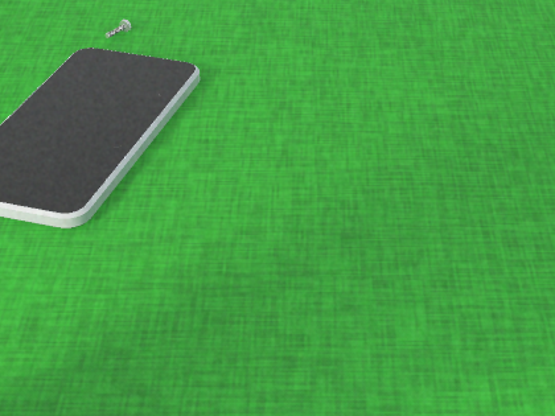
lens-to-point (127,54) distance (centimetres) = 65.4
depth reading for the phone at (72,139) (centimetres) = 58.2
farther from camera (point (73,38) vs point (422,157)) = point (73,38)
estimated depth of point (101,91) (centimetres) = 62.0
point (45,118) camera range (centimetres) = 59.9
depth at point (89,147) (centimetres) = 57.6
